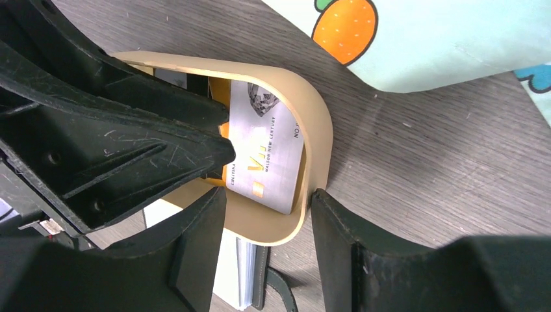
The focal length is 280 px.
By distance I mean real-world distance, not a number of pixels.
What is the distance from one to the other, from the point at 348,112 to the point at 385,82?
0.037 m

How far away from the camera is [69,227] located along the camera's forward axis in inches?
5.09

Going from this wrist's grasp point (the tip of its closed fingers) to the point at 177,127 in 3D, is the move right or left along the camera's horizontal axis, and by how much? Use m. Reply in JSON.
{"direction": "left", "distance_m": 0.042}

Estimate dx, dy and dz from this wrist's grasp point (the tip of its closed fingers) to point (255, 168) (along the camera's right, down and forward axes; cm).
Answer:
(-0.8, -1.2, 4.0)

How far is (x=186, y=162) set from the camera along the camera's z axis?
144 mm

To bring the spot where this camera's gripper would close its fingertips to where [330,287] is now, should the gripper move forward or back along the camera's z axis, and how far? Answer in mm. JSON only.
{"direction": "back", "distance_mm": 48}

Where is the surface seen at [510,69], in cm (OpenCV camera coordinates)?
(8.4, -3.2, 9.8)

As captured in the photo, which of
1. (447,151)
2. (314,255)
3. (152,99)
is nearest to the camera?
(447,151)

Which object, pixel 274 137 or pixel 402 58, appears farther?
pixel 274 137

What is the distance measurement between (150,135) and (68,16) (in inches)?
8.27

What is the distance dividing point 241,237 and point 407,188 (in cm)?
10.2

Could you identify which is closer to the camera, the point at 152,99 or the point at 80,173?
the point at 80,173

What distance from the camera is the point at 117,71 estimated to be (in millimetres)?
155

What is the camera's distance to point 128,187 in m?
0.142

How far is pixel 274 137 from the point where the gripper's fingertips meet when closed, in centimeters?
4.1

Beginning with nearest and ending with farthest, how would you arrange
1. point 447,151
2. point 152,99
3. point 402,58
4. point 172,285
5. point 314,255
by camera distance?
1. point 172,285
2. point 402,58
3. point 447,151
4. point 152,99
5. point 314,255

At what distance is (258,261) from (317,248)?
0.124 m

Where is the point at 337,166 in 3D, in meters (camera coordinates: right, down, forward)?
(0.040, 0.004, 0.173)

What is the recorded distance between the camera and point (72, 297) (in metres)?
0.041

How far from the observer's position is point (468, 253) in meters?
0.035

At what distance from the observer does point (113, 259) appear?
0.045 metres

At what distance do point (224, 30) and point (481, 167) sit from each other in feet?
0.530

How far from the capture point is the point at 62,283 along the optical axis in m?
0.039

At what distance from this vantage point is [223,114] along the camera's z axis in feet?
0.594

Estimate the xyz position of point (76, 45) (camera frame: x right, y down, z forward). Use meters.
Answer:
(-0.102, -0.060, 0.145)

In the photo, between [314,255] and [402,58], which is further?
[314,255]
